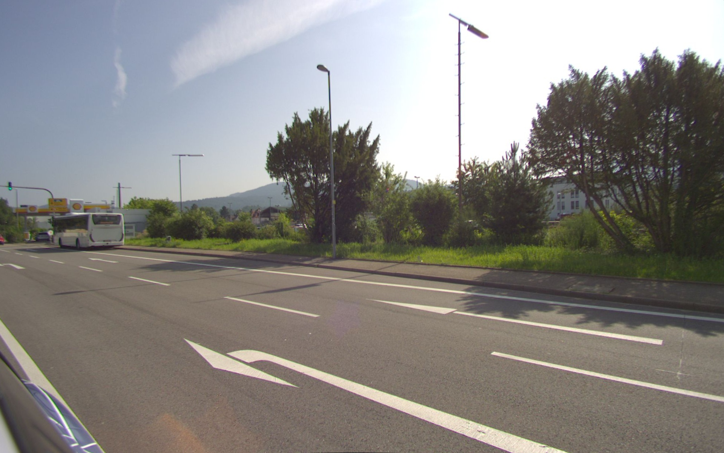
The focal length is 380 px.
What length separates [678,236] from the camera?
444 inches

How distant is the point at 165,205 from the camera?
177ft

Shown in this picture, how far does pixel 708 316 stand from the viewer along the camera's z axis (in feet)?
19.8

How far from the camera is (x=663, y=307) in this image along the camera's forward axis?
686cm

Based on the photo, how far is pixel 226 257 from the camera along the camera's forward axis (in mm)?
20624

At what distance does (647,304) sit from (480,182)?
27901mm

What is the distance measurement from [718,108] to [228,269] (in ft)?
51.6

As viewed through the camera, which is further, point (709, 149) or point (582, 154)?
point (582, 154)

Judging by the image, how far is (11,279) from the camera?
12.4 metres

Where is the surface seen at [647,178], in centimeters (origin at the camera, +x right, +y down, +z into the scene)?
(981, -154, 1267)

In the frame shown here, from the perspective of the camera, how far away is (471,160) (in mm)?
36997

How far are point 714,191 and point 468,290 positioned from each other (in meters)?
7.57

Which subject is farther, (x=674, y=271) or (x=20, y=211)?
(x=20, y=211)

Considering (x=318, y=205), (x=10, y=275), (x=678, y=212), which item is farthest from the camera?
(x=318, y=205)

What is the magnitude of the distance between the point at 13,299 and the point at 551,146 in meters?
15.5

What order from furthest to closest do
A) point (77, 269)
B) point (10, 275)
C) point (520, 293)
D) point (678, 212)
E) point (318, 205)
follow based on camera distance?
1. point (318, 205)
2. point (77, 269)
3. point (10, 275)
4. point (678, 212)
5. point (520, 293)

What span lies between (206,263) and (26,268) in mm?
7367

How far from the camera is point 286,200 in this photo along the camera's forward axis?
22.7 metres

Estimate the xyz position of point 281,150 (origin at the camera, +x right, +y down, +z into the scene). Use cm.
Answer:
(-405, -392, 2037)

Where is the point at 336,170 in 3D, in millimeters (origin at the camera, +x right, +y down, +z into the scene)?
(-956, -2626, 18404)

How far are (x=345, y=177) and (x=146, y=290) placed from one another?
11.9 meters

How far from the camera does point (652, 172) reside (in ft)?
39.6
